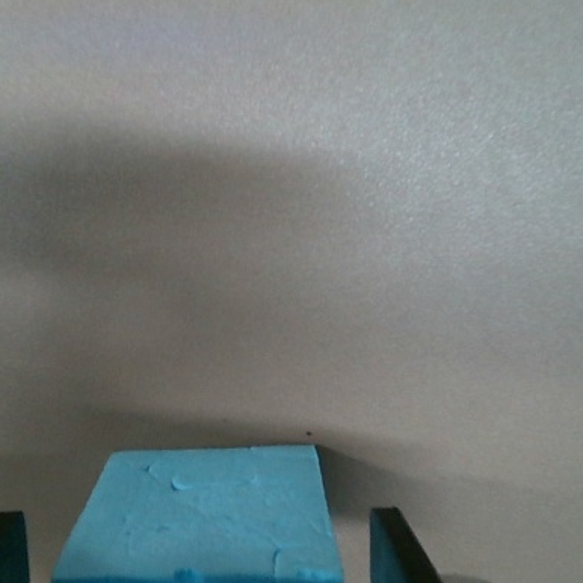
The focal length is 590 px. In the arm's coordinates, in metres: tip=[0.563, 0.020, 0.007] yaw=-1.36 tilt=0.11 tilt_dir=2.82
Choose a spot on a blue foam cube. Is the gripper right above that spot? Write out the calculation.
Blue foam cube: pixel (197, 574)
Spot straight below the gripper: (199, 517)
Error right in the picture ≈ 0.005 m
Error up in the picture ≈ 0.017 m, ignoring height (the point only appears below the landing spot because of the viewpoint)
Picture right, in the arm's axes = (cos(yaw), sin(yaw)) = (cos(-1.36), sin(-1.36)) = (0.209, -0.978)
Picture up, in the arm's axes = (-sin(yaw), cos(yaw)) = (0.978, 0.209)
Move = error right × picture right + error up × picture up = 0.005 × (0.209, -0.978) + 0.017 × (0.978, 0.209) = (0.018, -0.001) m
New position = tip + move = (0.563, 0.020) + (0.018, -0.001) = (0.581, 0.019) m
Distance to move = √(0.018² + (-0.001)²) = 0.018 m
Lined up (within 0.02 m)? 0.018 < 0.02, so yes
